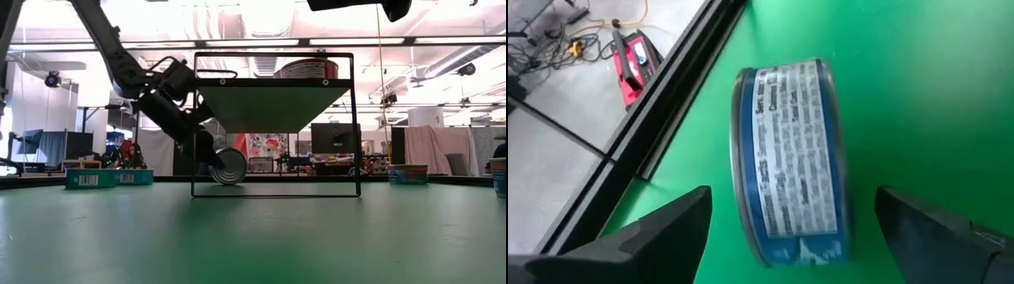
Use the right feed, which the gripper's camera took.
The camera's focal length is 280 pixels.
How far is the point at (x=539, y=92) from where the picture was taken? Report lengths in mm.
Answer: The depth is 1912 mm.
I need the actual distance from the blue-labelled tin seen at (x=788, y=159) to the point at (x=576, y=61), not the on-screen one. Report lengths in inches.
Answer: The distance is about 92.8 in.
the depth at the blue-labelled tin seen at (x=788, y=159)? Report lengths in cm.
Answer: Roughly 9.3 cm from the viewpoint.
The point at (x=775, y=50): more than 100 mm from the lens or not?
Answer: yes
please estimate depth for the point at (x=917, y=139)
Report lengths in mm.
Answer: Depth: 154 mm.
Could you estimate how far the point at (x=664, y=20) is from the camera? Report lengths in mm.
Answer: It's roughly 1930 mm from the lens.
